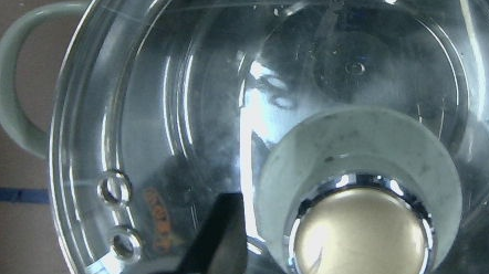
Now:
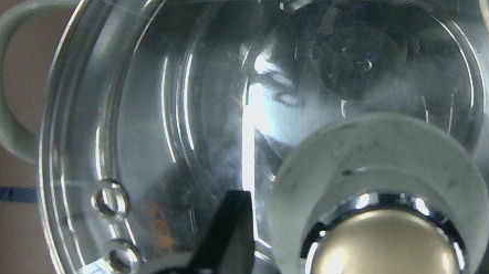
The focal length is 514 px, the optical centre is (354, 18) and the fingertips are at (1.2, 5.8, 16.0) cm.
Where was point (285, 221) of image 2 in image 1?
[273, 205]
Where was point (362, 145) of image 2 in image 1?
[343, 134]
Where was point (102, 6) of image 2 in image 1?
[106, 14]
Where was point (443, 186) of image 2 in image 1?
[417, 171]
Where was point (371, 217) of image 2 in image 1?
[349, 195]
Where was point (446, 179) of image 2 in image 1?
[420, 165]
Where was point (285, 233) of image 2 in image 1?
[273, 216]
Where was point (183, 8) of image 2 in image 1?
[182, 14]
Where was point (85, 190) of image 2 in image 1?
[92, 187]
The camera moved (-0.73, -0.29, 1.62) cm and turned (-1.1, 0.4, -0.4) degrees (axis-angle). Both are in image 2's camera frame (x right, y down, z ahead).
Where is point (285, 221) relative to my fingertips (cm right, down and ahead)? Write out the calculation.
In image 1: (273, 205)
Lens distortion: small
Without the rotation = (273, 205) rotated by (1.1, -0.4, 0.4) degrees = (269, 194)
Disparity in y = 194 − 221 = -27 px
Pixels from centre = 194 − 18 = 176 px
Depth = (focal length × move down − pixels from centre × move ahead) ÷ disparity = (514 × (-0.29) − 176 × 1.62) ÷ (-27) = (-149.06 − 285.12) ÷ (-27) = -434.18 ÷ (-27) = 16.1 cm
Right of the camera = (x − centre x) × depth ÷ focal length = (285 − 354) × 16.1 ÷ 514 = -2.2 cm
Down from the camera = (y − centre y) × depth ÷ focal length = (221 − 18) × 16.1 ÷ 514 = 6.4 cm
From the fingertips = (right, down, depth) − fingertips = (-2.2, 6.4, 16.1) − (1.2, 5.8, 16.0) = (-3.4, 0.6, 0.1) cm
If I closed now, would that point be between the fingertips? maybe
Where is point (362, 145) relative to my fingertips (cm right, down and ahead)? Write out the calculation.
In image 1: (343, 134)
Lens distortion: small
Without the rotation = (343, 134) rotated by (1.1, -0.4, 0.4) degrees = (339, 124)
Disparity in x = 339 − 362 = -23 px
Pixels from centre = 339 − 354 = -15 px
Depth = (focal length × move right − pixels from centre × move ahead) ÷ disparity = (514 × (-0.73) − (-15) × 1.62) ÷ (-23) = (-375.22 − (-24.3)) ÷ (-23) = -350.92 ÷ (-23) = 15.3 cm
Right of the camera = (x − centre x) × depth ÷ focal length = (362 − 354) × 15.3 ÷ 514 = 0.2 cm
Down from the camera = (y − centre y) × depth ÷ focal length = (145 − 18) × 15.3 ÷ 514 = 3.8 cm
From the fingertips = (right, down, depth) − fingertips = (0.2, 3.8, 15.3) − (1.2, 5.8, 16.0) = (-1.0, -2.0, -0.7) cm
If I closed now, would that point be between the fingertips? no
